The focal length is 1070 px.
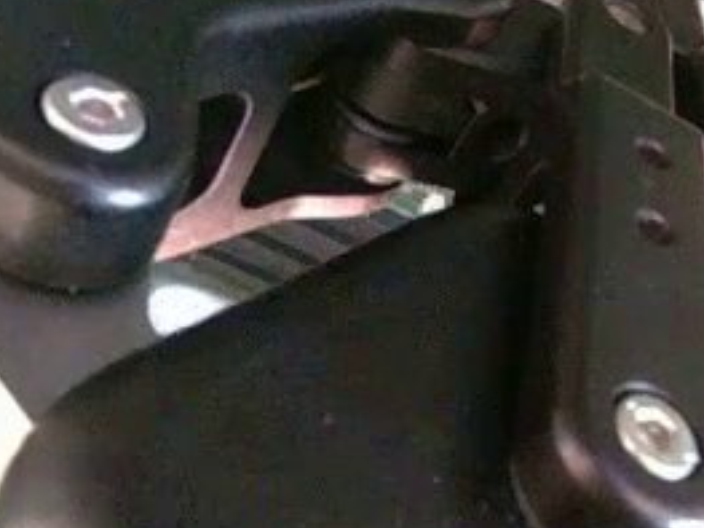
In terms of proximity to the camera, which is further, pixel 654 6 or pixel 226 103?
pixel 654 6

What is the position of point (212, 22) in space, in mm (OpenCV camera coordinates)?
(-11, -19, 88)

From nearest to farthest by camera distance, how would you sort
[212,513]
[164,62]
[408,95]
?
1. [212,513]
2. [164,62]
3. [408,95]

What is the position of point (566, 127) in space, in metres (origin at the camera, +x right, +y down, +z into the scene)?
(0.018, -0.012, 0.089)

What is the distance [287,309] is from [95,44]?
2.6cm

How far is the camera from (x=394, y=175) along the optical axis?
0.351 feet

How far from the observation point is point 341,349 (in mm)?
68

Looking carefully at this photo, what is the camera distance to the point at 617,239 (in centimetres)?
7.6

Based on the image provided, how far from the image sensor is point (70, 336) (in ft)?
0.240

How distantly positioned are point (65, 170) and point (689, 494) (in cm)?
4.3

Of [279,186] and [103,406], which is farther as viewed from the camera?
[279,186]

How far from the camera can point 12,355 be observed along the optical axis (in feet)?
0.231

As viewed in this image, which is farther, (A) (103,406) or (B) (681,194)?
(B) (681,194)

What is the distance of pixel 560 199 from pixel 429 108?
0.088 feet

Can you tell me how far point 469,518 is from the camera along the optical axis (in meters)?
0.060

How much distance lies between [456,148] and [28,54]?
4.5 centimetres

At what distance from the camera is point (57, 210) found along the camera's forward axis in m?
0.070

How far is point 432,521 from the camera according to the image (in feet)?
0.195

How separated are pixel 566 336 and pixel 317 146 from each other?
0.046 meters

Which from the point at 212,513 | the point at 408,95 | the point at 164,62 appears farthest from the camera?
the point at 408,95

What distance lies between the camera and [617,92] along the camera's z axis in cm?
9.3

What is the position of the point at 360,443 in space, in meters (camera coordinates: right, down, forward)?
(0.001, 0.010, 0.062)

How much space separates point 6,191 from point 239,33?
0.027 m
